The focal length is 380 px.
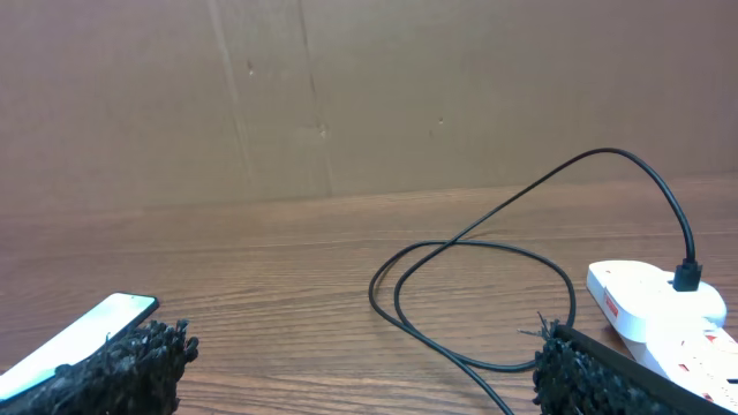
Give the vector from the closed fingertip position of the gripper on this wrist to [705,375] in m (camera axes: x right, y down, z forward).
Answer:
(0.222, 0.076, 0.148)

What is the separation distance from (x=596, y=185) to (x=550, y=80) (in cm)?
16.8

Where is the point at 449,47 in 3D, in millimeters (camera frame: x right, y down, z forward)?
(116, -221, 520)

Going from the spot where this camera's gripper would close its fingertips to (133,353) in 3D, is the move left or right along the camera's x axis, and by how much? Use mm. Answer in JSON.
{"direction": "left", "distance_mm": 47}

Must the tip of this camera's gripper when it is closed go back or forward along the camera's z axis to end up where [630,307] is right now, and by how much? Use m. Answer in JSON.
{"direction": "forward", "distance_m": 0.184}

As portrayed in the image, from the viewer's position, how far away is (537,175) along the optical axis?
572 mm

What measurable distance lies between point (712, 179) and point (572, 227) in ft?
0.789

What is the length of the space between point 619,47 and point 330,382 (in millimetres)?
540

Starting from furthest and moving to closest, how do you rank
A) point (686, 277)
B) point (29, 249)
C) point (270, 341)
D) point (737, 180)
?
point (29, 249)
point (737, 180)
point (270, 341)
point (686, 277)

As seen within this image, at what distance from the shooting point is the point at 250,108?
0.597 metres

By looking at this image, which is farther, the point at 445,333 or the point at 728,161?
the point at 728,161

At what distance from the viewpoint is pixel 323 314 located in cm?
38.1

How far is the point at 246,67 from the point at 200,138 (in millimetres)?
150

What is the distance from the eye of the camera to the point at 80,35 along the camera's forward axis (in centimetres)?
58.6

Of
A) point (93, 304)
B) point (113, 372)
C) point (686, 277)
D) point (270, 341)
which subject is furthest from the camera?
point (93, 304)

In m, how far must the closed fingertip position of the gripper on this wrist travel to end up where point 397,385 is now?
0.228

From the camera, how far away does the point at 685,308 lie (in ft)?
0.888

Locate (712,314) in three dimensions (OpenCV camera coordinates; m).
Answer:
(0.252, 0.079, 0.270)

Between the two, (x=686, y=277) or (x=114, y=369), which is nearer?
(x=114, y=369)

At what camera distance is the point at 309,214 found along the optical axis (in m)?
0.588

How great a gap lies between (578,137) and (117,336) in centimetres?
63.2

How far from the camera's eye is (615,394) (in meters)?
0.069

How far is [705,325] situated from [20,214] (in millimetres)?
1065

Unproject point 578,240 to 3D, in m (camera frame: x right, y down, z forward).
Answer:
(0.247, 0.040, 0.432)

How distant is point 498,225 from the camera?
0.484m

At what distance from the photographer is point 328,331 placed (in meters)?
0.358

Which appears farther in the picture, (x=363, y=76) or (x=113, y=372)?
(x=363, y=76)
